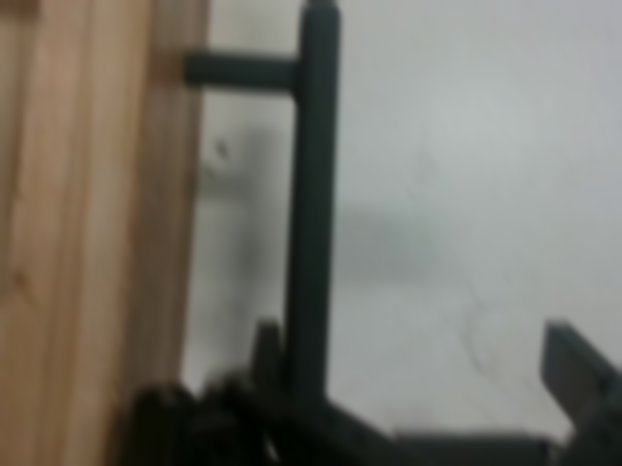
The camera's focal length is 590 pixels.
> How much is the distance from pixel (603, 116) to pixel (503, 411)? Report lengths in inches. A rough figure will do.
6 in.
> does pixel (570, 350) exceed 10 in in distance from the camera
No.
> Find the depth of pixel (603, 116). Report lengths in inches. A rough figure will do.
12 in.
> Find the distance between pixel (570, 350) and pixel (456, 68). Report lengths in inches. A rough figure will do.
7 in.
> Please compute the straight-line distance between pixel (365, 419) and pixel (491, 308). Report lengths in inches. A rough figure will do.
3 in.
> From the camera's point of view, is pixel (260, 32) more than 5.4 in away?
Yes.
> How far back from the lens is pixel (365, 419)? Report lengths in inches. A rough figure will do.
10 in.
